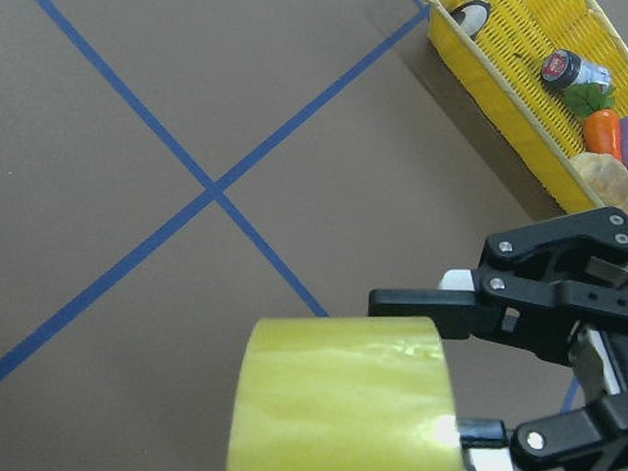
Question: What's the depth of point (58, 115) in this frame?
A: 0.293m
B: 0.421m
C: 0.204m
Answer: B

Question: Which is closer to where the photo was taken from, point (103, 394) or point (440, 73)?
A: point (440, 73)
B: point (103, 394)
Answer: B

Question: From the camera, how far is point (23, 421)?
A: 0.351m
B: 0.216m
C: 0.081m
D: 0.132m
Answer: A

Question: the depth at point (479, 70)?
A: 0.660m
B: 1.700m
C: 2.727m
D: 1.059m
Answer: A

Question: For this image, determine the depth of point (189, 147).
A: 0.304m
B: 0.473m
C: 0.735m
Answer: B

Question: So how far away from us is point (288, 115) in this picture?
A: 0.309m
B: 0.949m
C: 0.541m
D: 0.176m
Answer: C

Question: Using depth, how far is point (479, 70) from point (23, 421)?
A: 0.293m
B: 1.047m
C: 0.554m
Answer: C

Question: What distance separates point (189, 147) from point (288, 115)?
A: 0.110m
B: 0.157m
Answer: A

